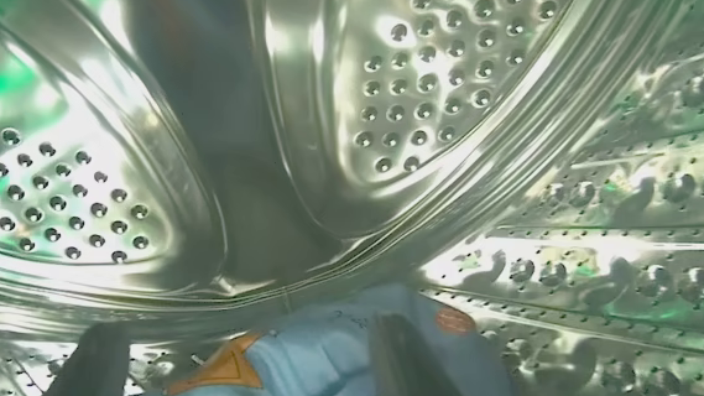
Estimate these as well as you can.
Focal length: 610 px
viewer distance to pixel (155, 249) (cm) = 36
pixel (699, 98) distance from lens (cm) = 30
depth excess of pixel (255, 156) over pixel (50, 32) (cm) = 6
